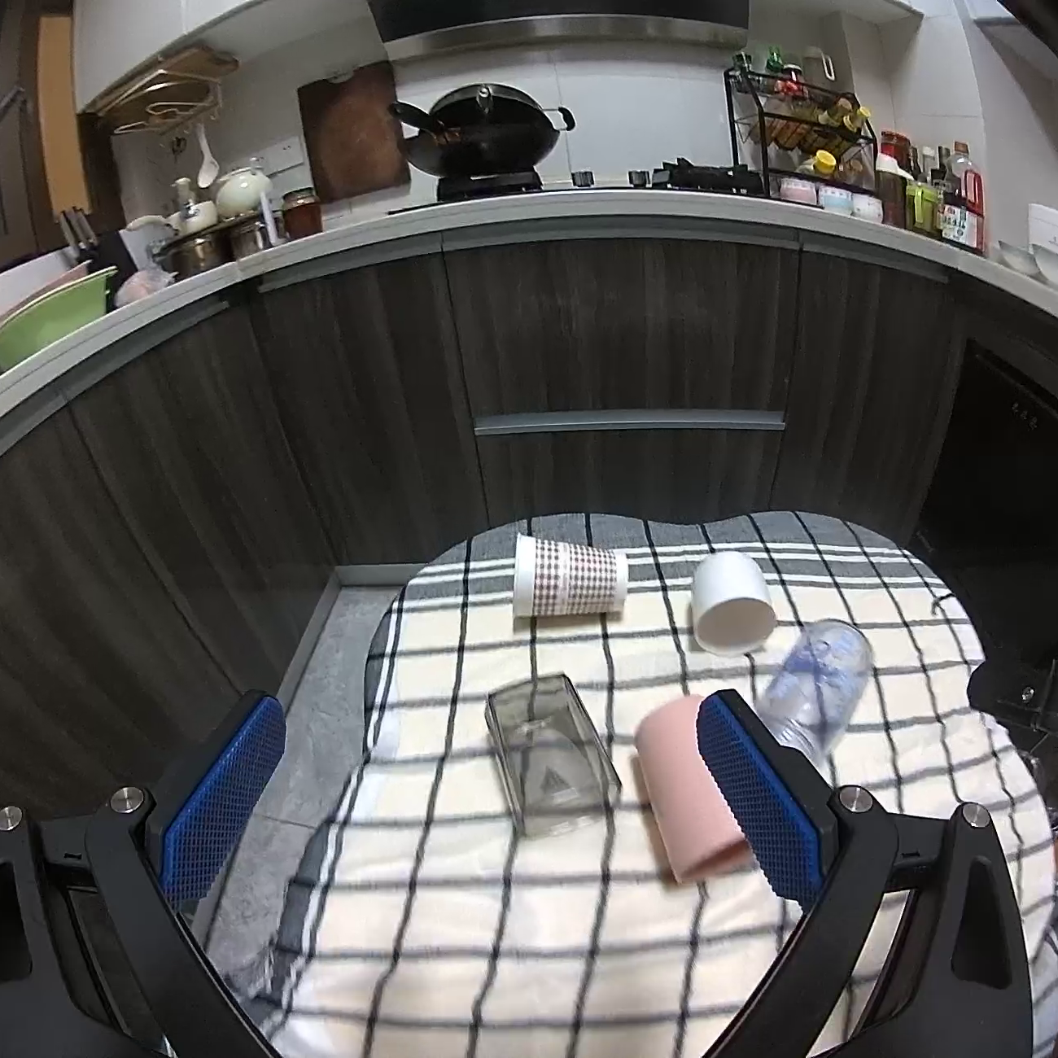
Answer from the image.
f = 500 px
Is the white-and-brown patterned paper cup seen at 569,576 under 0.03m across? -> No
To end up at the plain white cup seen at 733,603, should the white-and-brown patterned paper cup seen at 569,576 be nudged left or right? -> Right
